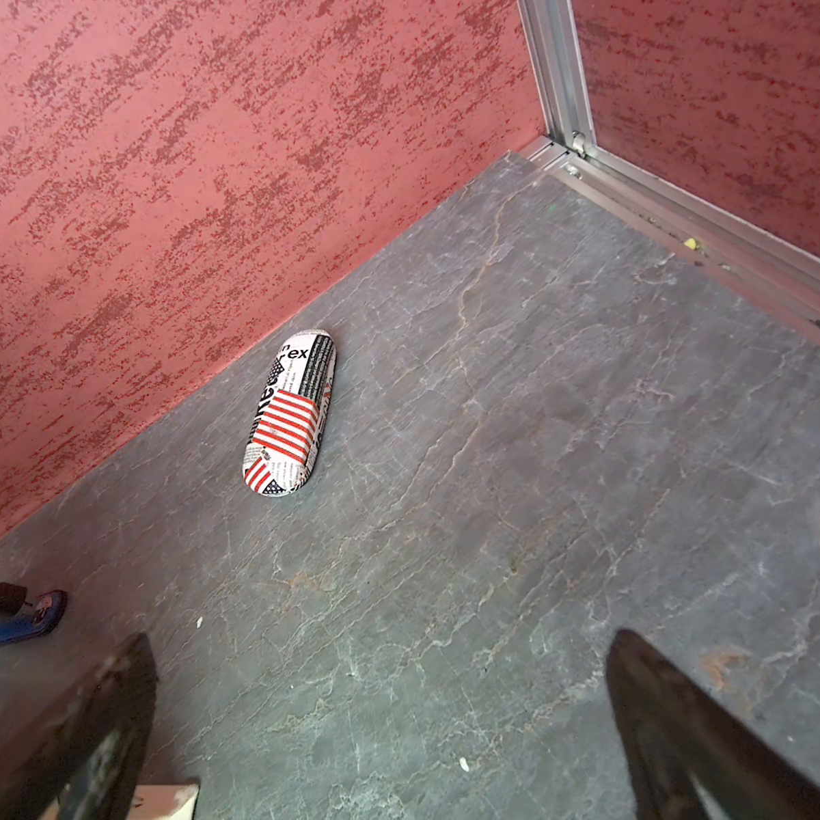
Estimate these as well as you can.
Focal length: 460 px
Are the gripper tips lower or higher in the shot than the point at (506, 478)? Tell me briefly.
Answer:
The gripper tips are lower in the shot.
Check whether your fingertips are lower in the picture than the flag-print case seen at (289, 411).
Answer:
Yes.
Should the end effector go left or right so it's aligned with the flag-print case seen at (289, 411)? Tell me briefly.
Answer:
The answer is left.
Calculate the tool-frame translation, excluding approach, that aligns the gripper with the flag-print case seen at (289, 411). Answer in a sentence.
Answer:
It's 7.7 centimetres to the left and 9.8 centimetres down in the gripper's frame.
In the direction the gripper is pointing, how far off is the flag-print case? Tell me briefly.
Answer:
Approx. 29.3 centimetres.
